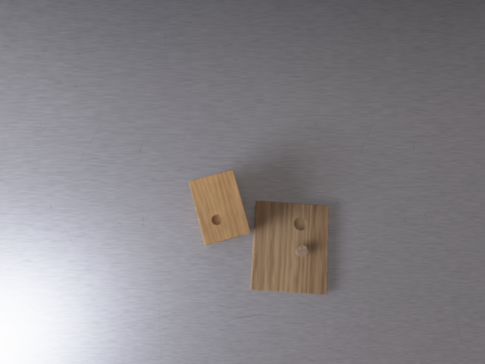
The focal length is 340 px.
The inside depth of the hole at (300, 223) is 0.004 meters.
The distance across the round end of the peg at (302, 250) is 0.012 meters.
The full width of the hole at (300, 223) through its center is 0.015 meters.
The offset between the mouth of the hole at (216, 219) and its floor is 0.004 meters.
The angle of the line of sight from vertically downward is 10 deg.
